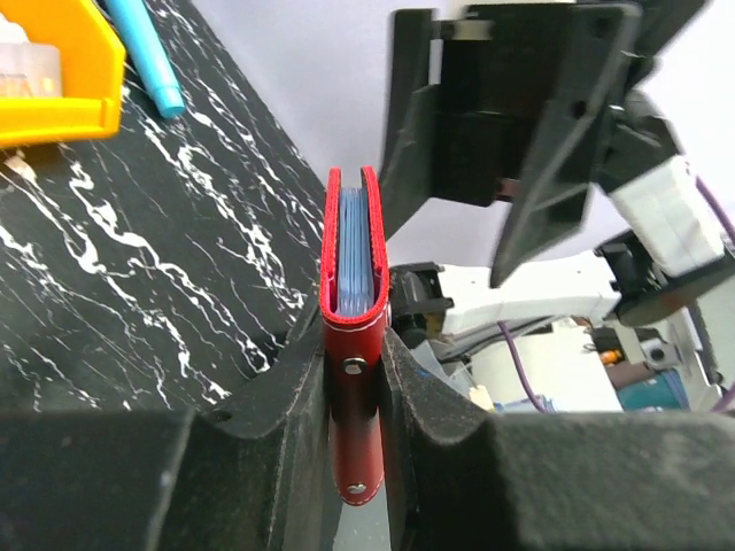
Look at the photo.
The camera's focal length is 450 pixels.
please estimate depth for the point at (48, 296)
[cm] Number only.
28.7
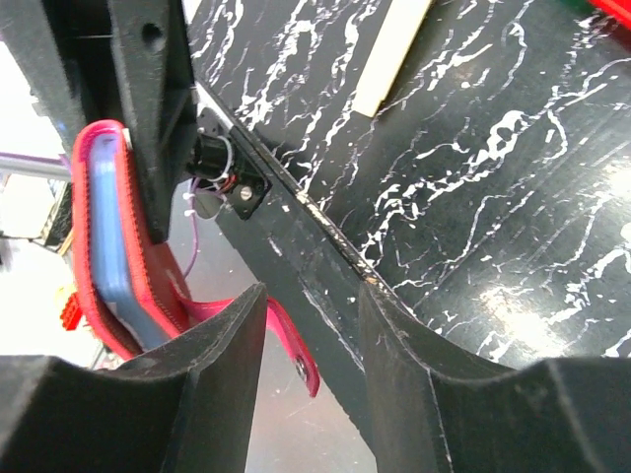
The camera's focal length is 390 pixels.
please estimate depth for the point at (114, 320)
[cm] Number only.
11.5
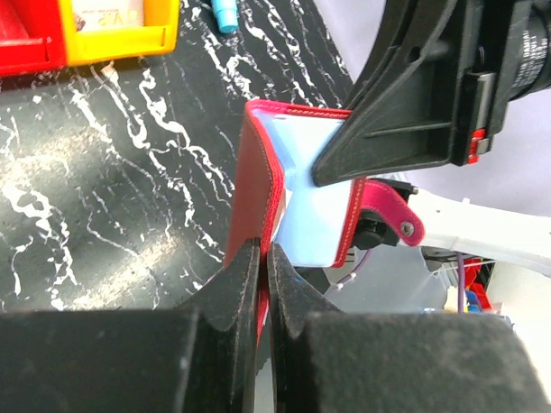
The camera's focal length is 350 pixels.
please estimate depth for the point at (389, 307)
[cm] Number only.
66.7
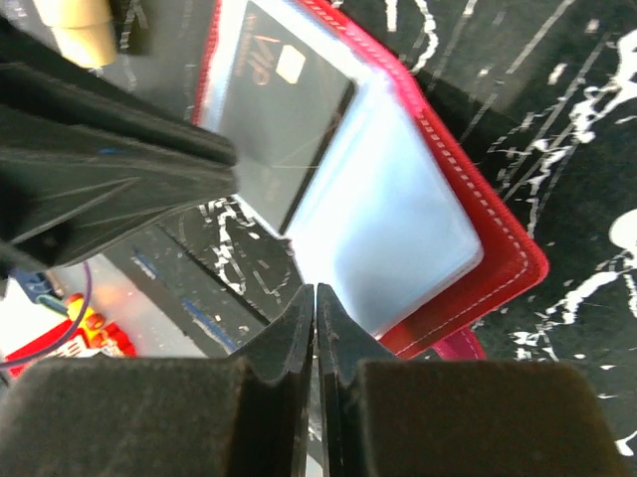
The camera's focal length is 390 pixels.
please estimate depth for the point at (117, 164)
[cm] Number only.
12.4
